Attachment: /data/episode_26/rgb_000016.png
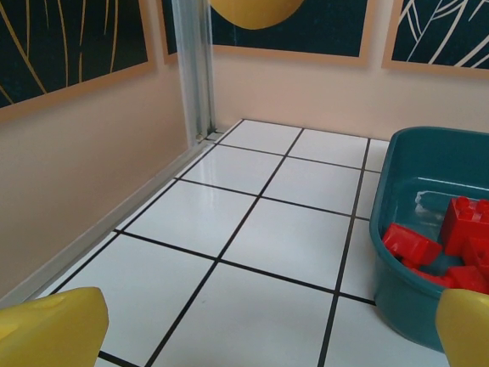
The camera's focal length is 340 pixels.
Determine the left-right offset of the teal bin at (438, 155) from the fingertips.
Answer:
Just about 18.5 centimetres to the right.
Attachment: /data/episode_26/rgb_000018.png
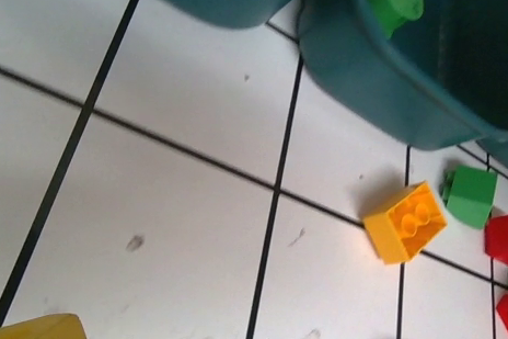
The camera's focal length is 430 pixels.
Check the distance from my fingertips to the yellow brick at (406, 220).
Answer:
Around 17.4 centimetres, I'd say.
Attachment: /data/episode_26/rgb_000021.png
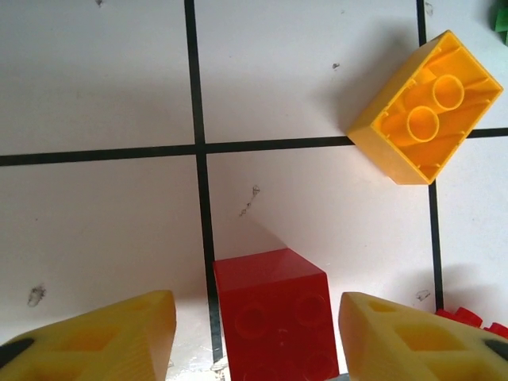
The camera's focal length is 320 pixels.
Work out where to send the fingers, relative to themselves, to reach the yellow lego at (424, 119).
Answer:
The move is 6.2 centimetres to the right, 4.5 centimetres up and 4.7 centimetres forward.
